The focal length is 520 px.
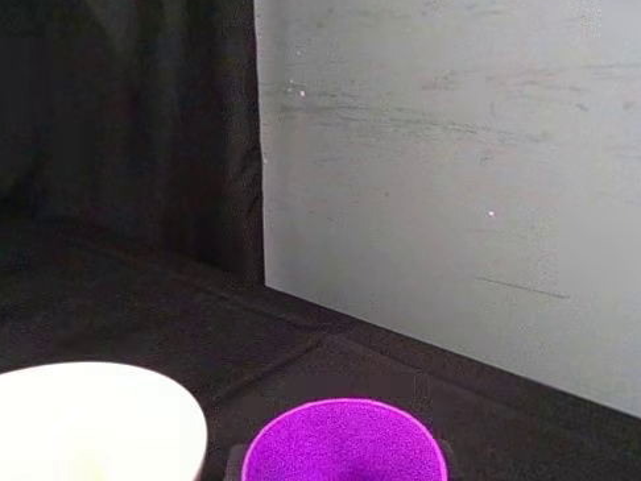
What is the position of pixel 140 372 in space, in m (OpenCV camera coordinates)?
(-0.084, 0.062, 0.238)

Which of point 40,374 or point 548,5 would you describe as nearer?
point 40,374

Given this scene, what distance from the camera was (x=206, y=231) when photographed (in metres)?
0.88

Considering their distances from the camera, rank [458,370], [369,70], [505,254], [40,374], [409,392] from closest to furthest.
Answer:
[40,374] → [409,392] → [458,370] → [505,254] → [369,70]

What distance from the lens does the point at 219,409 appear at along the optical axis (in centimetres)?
33.7

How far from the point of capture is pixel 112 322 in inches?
17.90

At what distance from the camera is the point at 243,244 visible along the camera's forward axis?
0.85 m

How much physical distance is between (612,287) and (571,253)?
0.06 metres

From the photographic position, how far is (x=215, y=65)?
791 mm

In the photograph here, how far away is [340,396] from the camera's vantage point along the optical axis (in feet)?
1.16

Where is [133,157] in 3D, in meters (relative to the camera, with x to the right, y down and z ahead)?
(-0.305, -0.135, 0.846)

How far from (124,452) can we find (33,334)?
0.25 meters

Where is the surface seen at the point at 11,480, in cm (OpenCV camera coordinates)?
(-14.1, 10.9, 22.4)

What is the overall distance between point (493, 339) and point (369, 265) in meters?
0.22

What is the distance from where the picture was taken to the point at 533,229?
648mm

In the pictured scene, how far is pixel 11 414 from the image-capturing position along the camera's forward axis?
227 mm

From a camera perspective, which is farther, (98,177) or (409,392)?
(98,177)

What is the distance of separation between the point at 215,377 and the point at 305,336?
88 millimetres

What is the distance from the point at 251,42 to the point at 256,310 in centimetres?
47.2

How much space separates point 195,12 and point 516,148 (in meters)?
0.51

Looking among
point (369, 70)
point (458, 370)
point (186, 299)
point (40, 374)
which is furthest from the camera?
point (369, 70)

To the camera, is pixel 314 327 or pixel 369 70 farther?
pixel 369 70

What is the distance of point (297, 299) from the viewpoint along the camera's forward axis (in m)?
0.50
